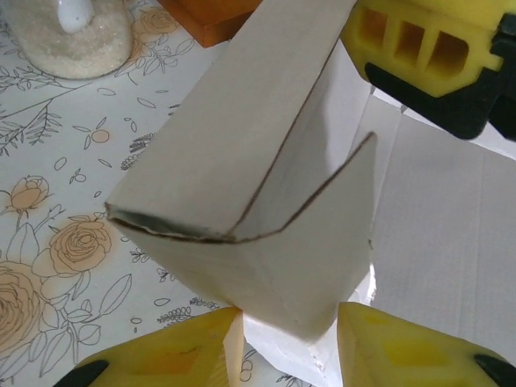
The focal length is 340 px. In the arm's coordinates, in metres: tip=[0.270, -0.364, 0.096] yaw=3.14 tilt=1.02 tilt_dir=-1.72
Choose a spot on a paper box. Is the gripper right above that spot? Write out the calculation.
Paper box: at (247, 197)
Where the gripper would land: (290, 321)
Gap right in the image ≈ -0.018 m
Gap up in the image ≈ 0.008 m
Image right, in the arm's axes = (cos(yaw), sin(yaw)) = (cos(3.14), sin(3.14)) = (-1.000, 0.002)
Image up, in the arm's axes = (-sin(yaw), cos(yaw)) = (-0.002, -1.000)
Move = gap right × image right + gap up × image up = -0.018 × (-1.000, 0.002) + 0.008 × (-0.002, -1.000) = (0.018, -0.008) m
Goal = tip + move = (0.270, -0.364) + (0.018, -0.008) = (0.288, -0.372) m
Length of the move = √(0.018² + (-0.008)²) = 0.01970 m
Lined up (within 0.02 m)? 0.01970 < 0.02, so yes
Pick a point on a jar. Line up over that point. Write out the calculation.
Jar: at (94, 46)
Where the gripper would land: (290, 321)
Gap right in the image ≈ -0.102 m
Gap up in the image ≈ 0.158 m
Image right, in the arm's axes = (cos(yaw), sin(yaw)) = (cos(3.14), sin(3.14)) = (-1.000, 0.002)
Image up, in the arm's axes = (-sin(yaw), cos(yaw)) = (-0.002, -1.000)
Move = gap right × image right + gap up × image up = -0.102 × (-1.000, 0.002) + 0.158 × (-0.002, -1.000) = (0.102, -0.158) m
Goal = tip + move = (0.270, -0.364) + (0.102, -0.158) = (0.372, -0.522) m
Length of the move = √(0.102² + (-0.158)²) = 0.188 m
Already lined up (within 0.02 m)? 0.188 ≥ 0.02, so no
